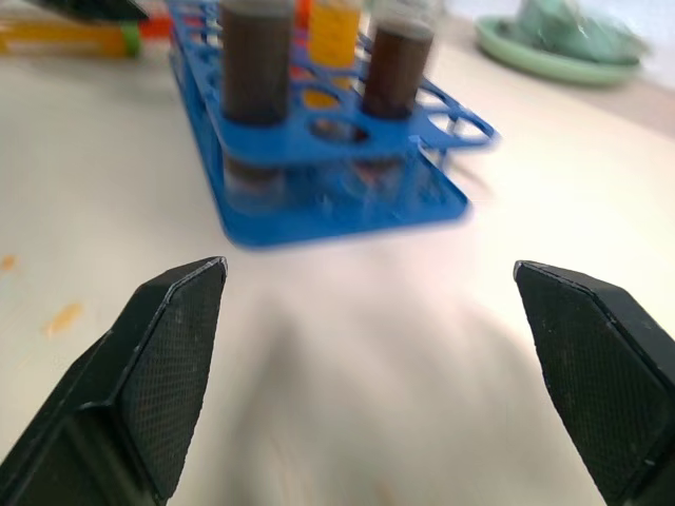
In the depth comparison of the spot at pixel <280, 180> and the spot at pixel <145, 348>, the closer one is the spot at pixel <145, 348>.
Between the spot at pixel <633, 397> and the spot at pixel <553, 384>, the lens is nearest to the spot at pixel <633, 397>.
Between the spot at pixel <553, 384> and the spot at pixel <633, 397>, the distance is 0.02 m.
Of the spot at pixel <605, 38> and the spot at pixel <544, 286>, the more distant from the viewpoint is the spot at pixel <605, 38>.
